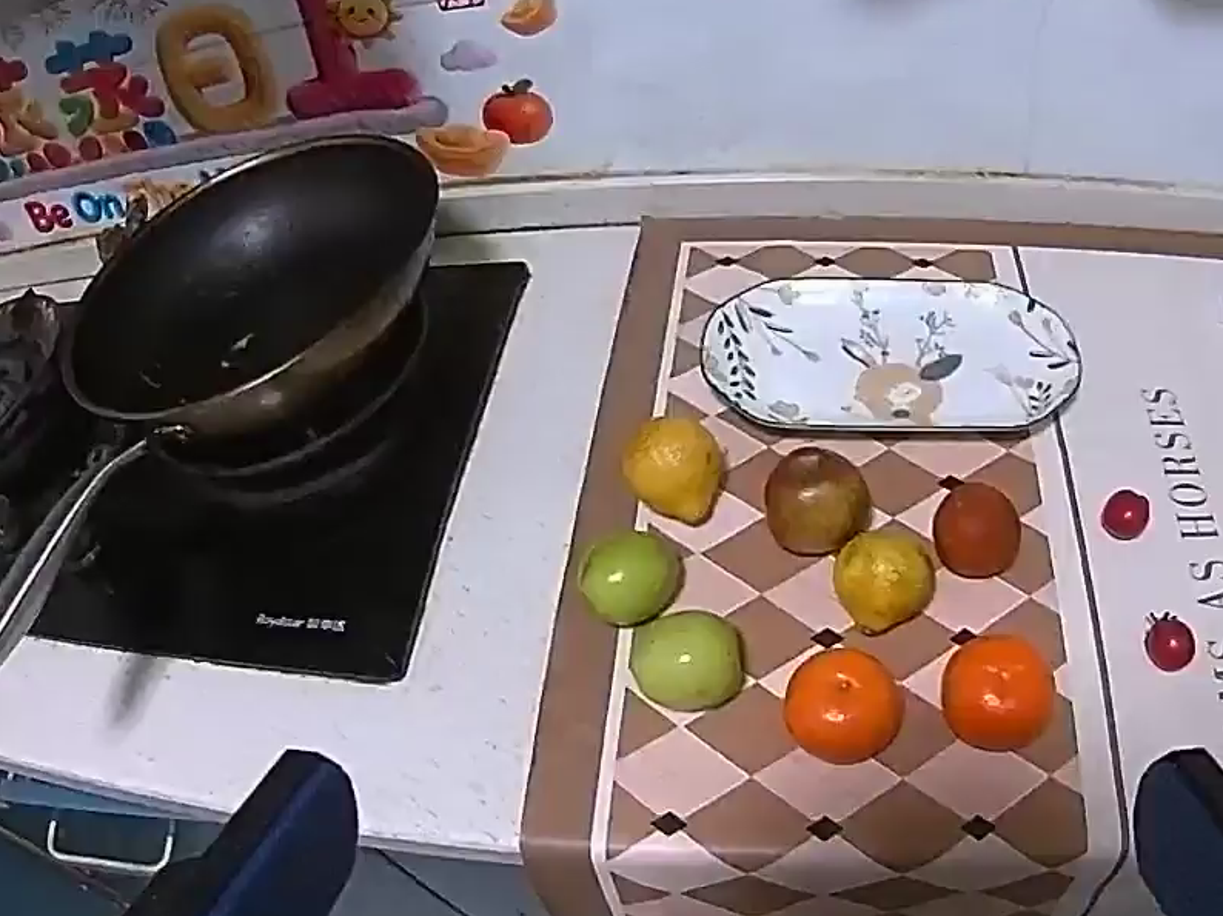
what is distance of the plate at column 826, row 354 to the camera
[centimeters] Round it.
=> That's 69 centimeters.
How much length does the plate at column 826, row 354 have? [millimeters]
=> It's about 278 millimeters long.
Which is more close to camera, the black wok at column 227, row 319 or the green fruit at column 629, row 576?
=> That would be the green fruit.
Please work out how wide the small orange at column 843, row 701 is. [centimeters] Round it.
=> Best guess: 6 centimeters.
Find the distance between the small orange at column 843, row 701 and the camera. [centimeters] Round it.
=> The small orange at column 843, row 701 sits about 48 centimeters away.
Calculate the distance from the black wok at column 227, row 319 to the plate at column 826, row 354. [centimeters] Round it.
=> That's roughly 48 centimeters.
